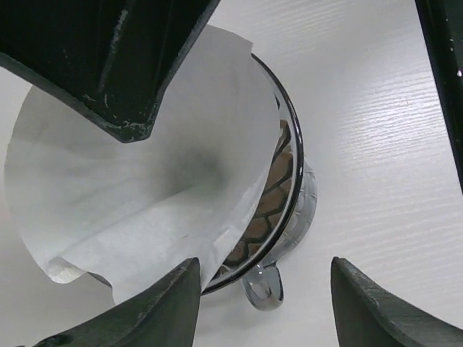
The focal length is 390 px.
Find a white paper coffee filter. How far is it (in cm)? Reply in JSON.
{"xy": [137, 187], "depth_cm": 18.4}
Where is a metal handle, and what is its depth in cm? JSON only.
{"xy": [262, 288], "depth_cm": 27.5}
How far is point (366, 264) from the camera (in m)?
0.303
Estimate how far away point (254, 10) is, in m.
0.328
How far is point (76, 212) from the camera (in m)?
0.169
